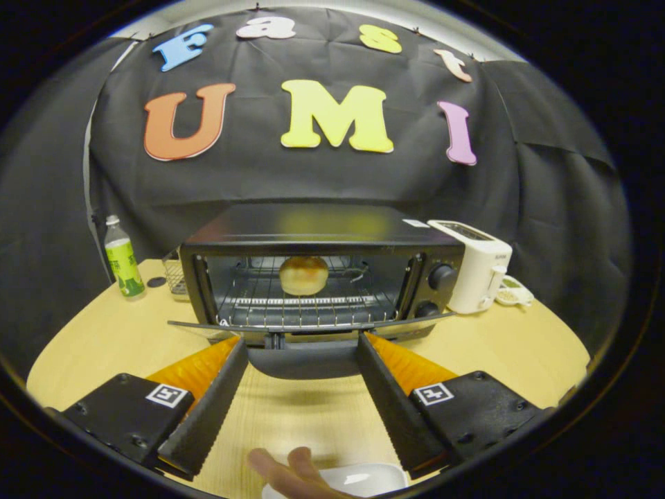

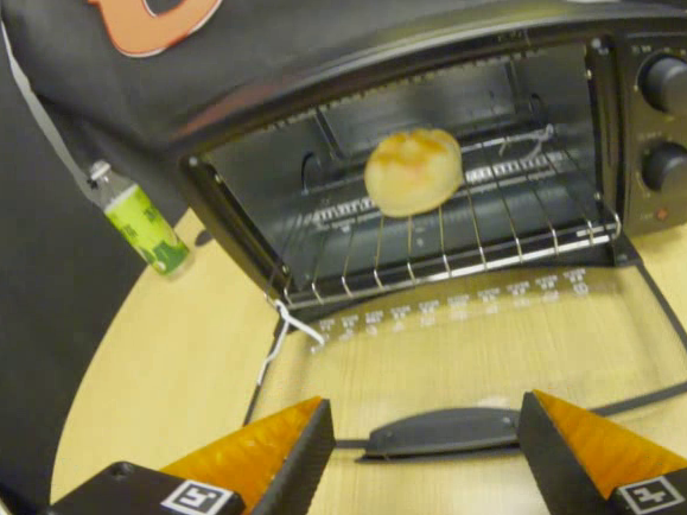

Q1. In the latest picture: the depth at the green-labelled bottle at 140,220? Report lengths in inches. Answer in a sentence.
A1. It's about 17.5 inches away.

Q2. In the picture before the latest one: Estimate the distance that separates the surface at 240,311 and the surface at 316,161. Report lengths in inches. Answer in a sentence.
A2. My estimate is 19.4 inches.

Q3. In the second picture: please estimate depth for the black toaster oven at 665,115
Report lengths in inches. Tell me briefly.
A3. 5.5 inches, roughly.

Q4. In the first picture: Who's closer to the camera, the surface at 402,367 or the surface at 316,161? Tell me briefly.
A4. The surface at 402,367.

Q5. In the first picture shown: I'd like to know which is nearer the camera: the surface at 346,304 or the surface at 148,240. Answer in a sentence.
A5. Pretty sure it's the surface at 346,304.

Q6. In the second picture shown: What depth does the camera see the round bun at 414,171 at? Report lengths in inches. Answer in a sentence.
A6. I'd estimate 9.3 inches.

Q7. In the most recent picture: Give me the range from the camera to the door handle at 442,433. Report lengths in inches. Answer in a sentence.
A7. I'd estimate 5.9 inches.

